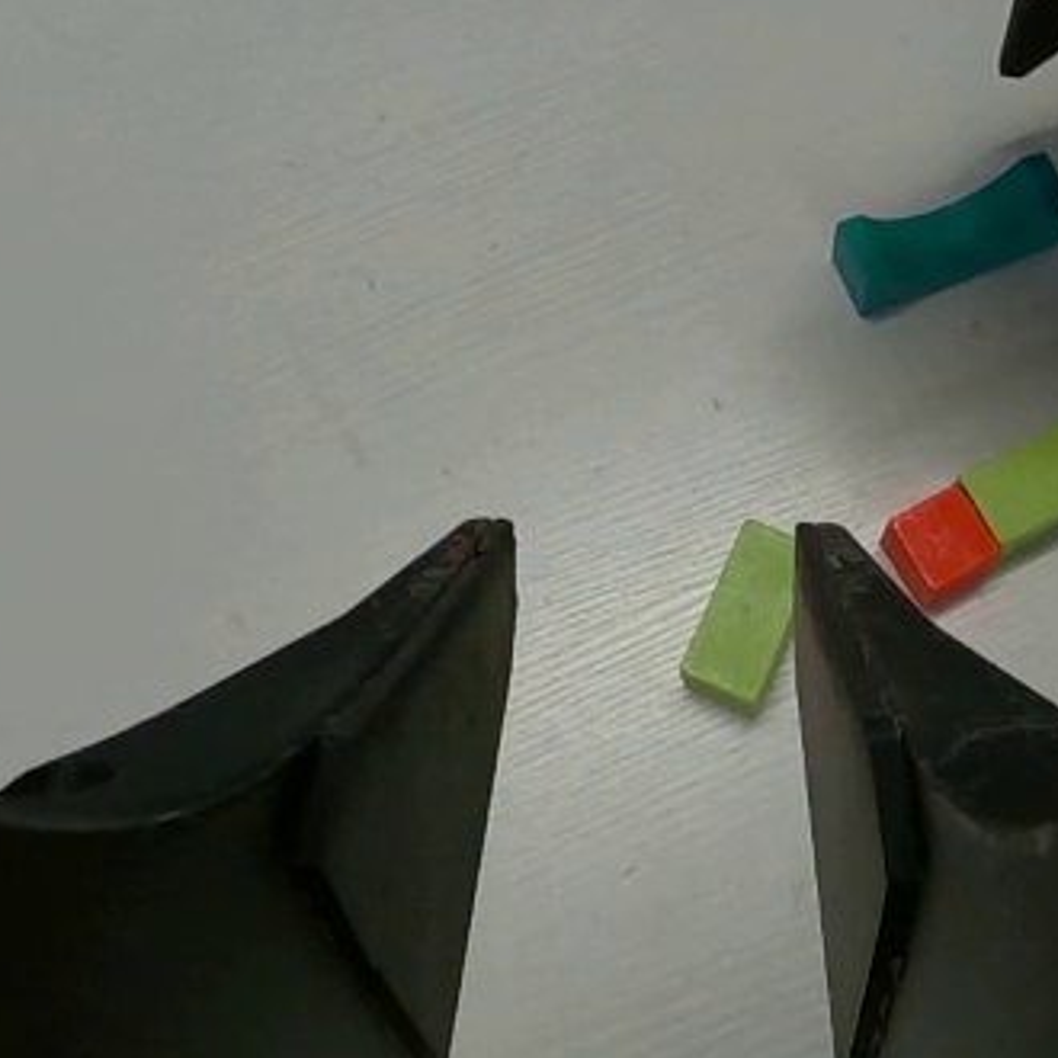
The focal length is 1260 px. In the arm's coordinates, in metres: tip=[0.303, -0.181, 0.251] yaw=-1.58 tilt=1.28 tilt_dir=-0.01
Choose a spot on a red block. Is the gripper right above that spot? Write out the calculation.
Red block: pixel (944, 543)
Where the gripper would land: (679, 780)
Error right in the image ≈ 0.077 m
Error up in the image ≈ 0.065 m
Image right, in the arm's axes = (cos(yaw), sin(yaw)) = (cos(-1.58), sin(-1.58)) = (-0.009, -1.000)
Image up, in the arm's axes = (-sin(yaw), cos(yaw)) = (1.000, -0.009)
Move = error right × image right + error up × image up = 0.077 × (-0.009, -1.000) + 0.065 × (1.000, -0.009) = (0.064, -0.078) m
Target = tip + move = (0.303, -0.181) + (0.064, -0.078) = (0.367, -0.259) m
Distance to move = √(0.064² + (-0.078)²) = 0.101 m
Lined up (within 0.02 m)? 0.101 ≥ 0.02, so no
